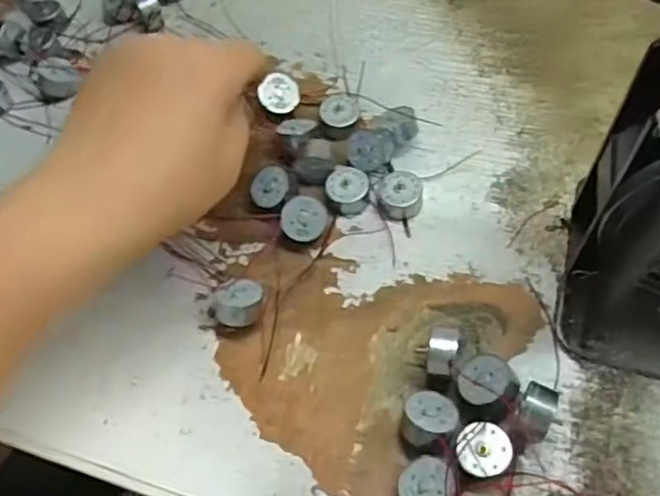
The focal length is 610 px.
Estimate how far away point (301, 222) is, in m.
0.32
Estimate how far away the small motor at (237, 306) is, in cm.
30.5
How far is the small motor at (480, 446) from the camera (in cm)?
26.3
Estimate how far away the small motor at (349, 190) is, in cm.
33.4
